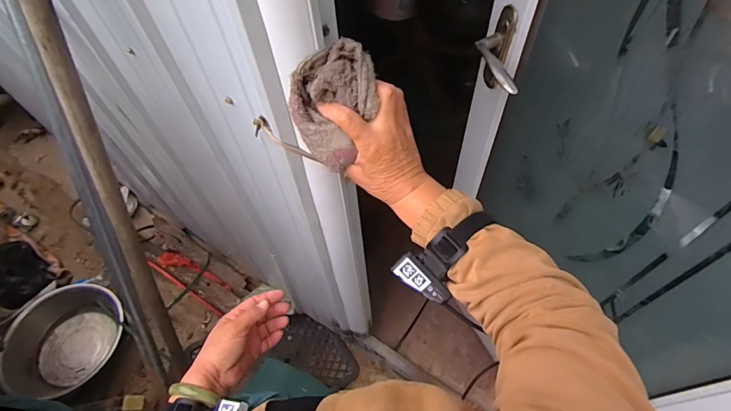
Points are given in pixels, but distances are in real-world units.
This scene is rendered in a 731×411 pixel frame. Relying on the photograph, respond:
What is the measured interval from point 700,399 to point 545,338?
0.447m

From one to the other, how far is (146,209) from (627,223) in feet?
5.606

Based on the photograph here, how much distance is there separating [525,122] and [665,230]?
0.884 feet

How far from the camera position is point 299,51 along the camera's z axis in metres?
0.419

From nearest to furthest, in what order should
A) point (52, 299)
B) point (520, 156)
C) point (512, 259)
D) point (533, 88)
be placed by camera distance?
point (512, 259) < point (533, 88) < point (520, 156) < point (52, 299)

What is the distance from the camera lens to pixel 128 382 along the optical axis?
134.1cm

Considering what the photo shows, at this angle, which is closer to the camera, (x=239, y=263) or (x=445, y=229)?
(x=445, y=229)

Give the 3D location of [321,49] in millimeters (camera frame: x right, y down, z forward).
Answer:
(-44, -159, 420)

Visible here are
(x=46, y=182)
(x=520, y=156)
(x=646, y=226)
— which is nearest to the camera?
(x=646, y=226)

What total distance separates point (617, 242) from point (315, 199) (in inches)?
18.67

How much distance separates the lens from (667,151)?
485mm

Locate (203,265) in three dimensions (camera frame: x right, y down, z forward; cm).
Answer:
(-60.4, 22.6, 154.0)

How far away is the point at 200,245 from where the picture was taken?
155.8 centimetres

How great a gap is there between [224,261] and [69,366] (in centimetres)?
58.9

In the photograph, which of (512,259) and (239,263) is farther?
(239,263)

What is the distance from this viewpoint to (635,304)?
0.626m

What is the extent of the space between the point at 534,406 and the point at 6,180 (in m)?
2.218

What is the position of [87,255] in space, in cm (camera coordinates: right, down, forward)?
(-108.3, 19.6, 161.3)

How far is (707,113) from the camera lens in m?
0.427

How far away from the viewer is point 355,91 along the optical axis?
41.9 cm

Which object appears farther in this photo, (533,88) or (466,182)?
(466,182)

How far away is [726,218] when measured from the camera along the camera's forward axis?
17.71 inches

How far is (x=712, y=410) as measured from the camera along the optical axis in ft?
1.849
